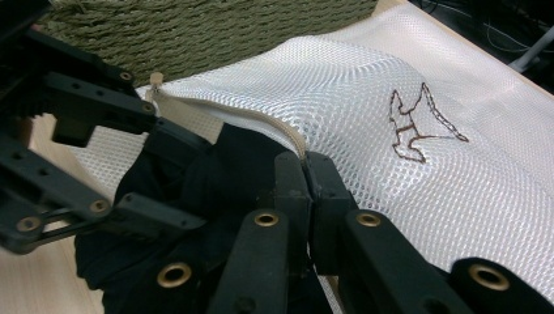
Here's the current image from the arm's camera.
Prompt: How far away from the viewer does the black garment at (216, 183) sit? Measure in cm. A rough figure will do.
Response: 15 cm

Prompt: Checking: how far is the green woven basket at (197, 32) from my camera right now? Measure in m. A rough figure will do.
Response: 0.26 m

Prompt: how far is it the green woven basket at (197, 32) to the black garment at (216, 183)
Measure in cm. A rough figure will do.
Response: 17 cm

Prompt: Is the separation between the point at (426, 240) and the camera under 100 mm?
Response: no

